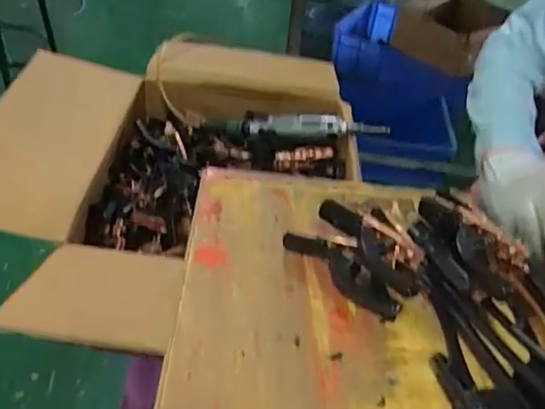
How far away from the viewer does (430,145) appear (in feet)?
5.89

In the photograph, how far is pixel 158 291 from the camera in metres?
0.67

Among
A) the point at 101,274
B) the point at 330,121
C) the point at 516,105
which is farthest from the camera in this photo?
the point at 330,121

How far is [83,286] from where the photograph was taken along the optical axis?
0.67 m

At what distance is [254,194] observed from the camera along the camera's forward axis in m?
0.58

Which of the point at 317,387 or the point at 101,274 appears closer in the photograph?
the point at 317,387

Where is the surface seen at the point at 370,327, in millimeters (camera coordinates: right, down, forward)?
(82, 103, 462)

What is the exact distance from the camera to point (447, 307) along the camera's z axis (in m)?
0.47

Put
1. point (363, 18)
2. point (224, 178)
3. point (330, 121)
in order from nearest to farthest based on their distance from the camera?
point (224, 178), point (330, 121), point (363, 18)

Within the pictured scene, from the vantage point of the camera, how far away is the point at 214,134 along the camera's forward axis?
93.7 centimetres

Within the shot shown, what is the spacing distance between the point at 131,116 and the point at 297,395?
0.67 metres

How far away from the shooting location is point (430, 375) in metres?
0.43

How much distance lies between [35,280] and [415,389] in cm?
46.5

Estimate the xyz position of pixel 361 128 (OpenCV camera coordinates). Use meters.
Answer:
(0.141, -0.121, 0.869)

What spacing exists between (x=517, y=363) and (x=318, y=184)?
0.26 metres

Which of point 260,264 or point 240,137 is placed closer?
point 260,264

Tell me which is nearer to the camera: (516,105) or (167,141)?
(516,105)

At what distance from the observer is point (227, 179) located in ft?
1.91

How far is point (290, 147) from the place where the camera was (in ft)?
3.03

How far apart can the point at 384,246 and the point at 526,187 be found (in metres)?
0.16

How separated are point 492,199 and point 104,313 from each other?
0.47m

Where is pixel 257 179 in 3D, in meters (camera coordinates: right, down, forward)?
(-0.016, -0.027, 0.593)

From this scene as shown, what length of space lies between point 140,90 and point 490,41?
563mm
